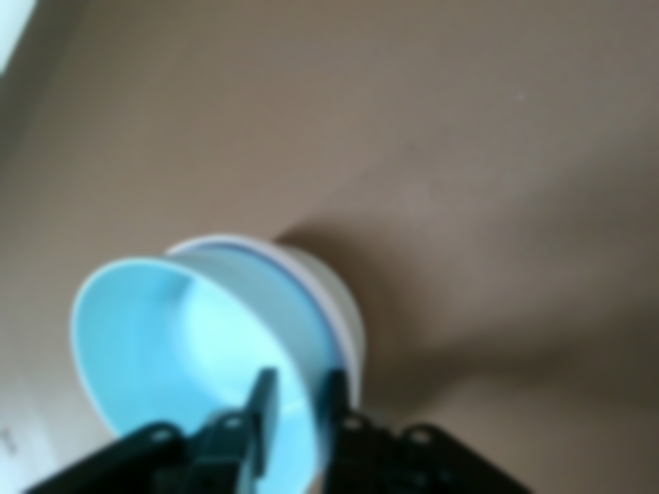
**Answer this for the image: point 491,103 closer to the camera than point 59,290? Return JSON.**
{"estimate": true}

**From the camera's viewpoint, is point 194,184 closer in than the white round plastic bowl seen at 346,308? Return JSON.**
{"estimate": false}

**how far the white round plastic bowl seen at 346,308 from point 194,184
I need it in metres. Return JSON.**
{"estimate_m": 0.139}

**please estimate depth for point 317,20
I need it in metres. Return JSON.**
{"estimate_m": 0.203}

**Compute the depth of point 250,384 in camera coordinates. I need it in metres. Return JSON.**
{"estimate_m": 0.218}

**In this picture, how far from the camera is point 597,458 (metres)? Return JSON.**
{"estimate_m": 0.161}

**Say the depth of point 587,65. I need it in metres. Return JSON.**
{"estimate_m": 0.150}

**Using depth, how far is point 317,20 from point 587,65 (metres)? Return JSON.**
{"estimate_m": 0.127}

